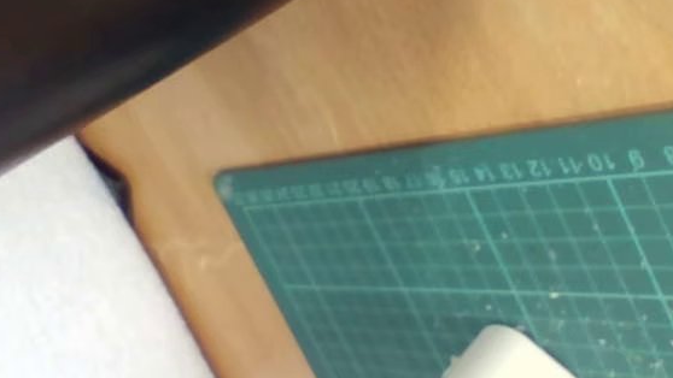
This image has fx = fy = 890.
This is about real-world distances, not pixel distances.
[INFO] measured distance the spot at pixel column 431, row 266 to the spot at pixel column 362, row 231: 43mm
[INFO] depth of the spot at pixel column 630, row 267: 392mm
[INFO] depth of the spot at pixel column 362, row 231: 491mm
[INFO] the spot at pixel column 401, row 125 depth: 434mm
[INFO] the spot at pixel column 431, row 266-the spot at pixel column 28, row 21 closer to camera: the spot at pixel column 28, row 21
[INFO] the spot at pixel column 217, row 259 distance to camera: 607mm
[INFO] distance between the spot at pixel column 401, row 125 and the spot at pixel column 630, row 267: 118mm
